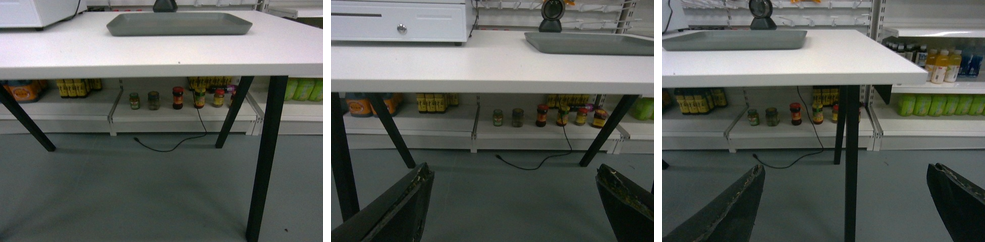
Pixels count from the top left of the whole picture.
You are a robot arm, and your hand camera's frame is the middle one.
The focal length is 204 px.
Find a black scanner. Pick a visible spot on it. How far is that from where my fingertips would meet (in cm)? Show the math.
Where the fingertips would meet: pixel (513, 171), depth ≈ 10.0 cm
Black scanner: pixel (552, 13), depth ≈ 81.1 cm
Ahead = object depth − fingertip depth = 81.1 − 10.0 = 71.1 cm
Right of the fingertips ≈ 21.7 cm
Down from the fingertips ≈ -47.4 cm
Straight-line distance = √(ahead² + right² + down²) = √(71.1² + 21.7² + (-47.4)²) = 88.2 cm
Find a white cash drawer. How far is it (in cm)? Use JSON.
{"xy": [399, 23], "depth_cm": 45.9}
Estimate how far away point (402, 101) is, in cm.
153.4
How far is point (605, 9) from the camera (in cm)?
121.6
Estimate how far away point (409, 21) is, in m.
0.46
